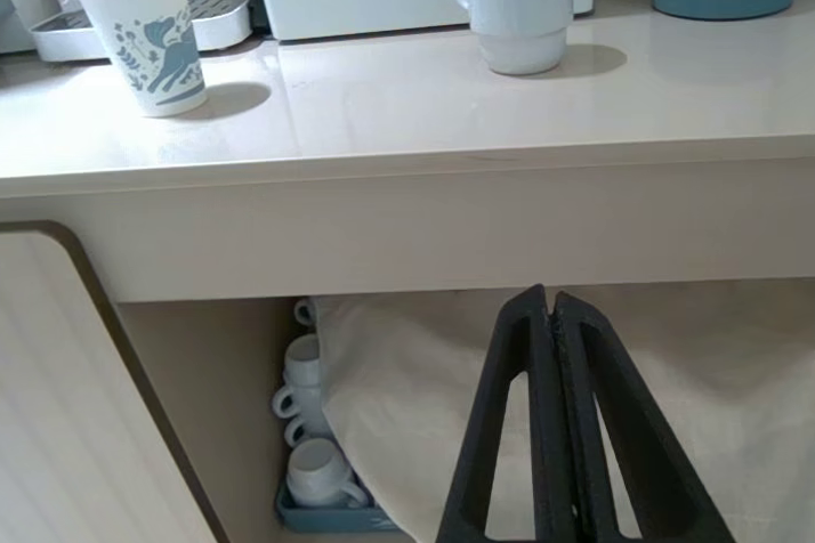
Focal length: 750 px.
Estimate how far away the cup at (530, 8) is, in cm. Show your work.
Actual size ≈ 7.1 cm
Edges: (469, 12), (571, 6)
Apparent size = √((571 - 469)² + (12 - 6)²) = 102 px
Depth = focal length × actual size / apparent size = 750 × 7.1 / 102 = 52.2 cm
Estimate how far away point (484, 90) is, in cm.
52.1
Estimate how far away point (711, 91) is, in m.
0.486
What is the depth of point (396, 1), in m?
0.622
